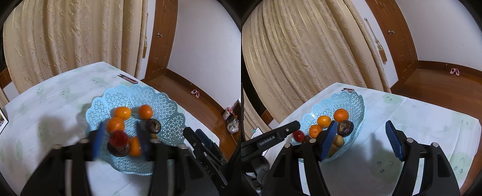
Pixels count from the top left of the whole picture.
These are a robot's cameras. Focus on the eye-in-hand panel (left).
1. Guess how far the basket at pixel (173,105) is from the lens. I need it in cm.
20.8 cm
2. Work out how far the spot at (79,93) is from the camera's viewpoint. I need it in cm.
29.7 cm
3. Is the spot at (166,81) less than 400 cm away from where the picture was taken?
yes
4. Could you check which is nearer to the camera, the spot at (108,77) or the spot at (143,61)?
the spot at (108,77)
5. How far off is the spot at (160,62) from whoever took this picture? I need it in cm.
170.5 cm
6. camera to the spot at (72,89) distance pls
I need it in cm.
31.0 cm
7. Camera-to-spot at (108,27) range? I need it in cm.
55.6 cm
